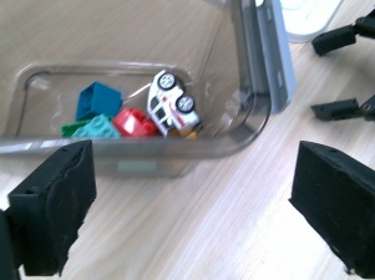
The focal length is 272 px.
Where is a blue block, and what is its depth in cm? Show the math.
Pixel: (96, 102)
Opposite edges: (78, 102), (121, 98)
Size in pixels = sqrt((121 - 78)^2 + (102 - 98)^2) = 43 px
Physical size: about 4.2 cm
Distance from the camera = focal length * physical size / size in pixels = 272 * 4.2 / 43 = 26.6 cm
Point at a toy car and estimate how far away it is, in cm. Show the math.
Pixel: (174, 109)
Opposite edges: (151, 119), (187, 94)
Size in pixels = sqrt((187 - 151)^2 + (119 - 94)^2) = 44 px
Physical size: about 3.9 cm
Distance from the camera = focal length * physical size / size in pixels = 272 * 3.9 / 44 = 24.1 cm
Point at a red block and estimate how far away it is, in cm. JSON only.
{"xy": [133, 125], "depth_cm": 22.8}
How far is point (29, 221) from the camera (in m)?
0.066
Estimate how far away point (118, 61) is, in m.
0.303
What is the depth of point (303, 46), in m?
0.322
